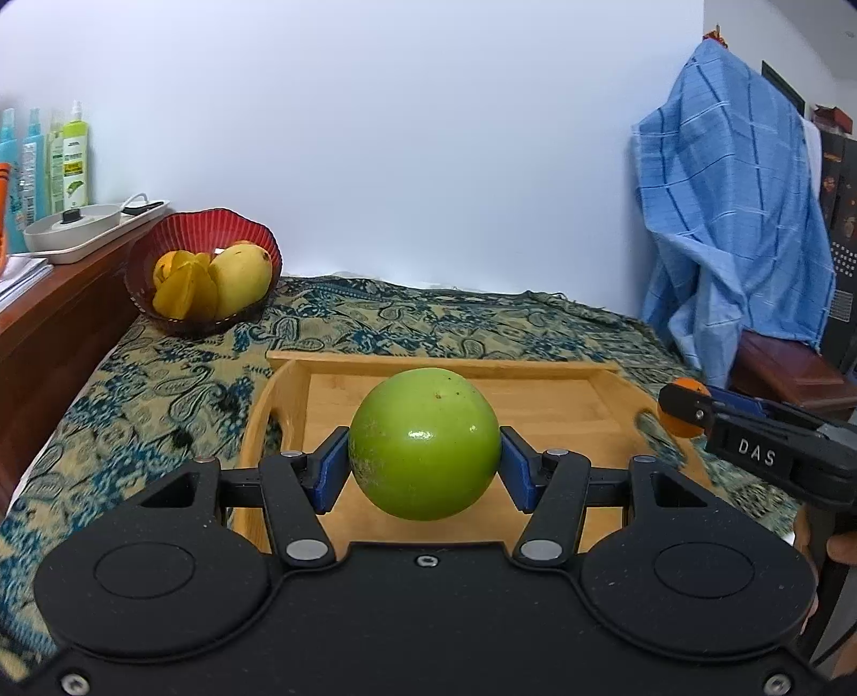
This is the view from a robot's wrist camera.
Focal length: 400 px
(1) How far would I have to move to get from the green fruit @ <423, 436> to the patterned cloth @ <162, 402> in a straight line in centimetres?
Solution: The green fruit @ <423, 436> and the patterned cloth @ <162, 402> are 31.6 cm apart.
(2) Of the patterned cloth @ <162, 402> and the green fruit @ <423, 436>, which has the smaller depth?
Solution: Of the patterned cloth @ <162, 402> and the green fruit @ <423, 436>, the lower depth value goes to the green fruit.
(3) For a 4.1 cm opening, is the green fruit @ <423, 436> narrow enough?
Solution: No.
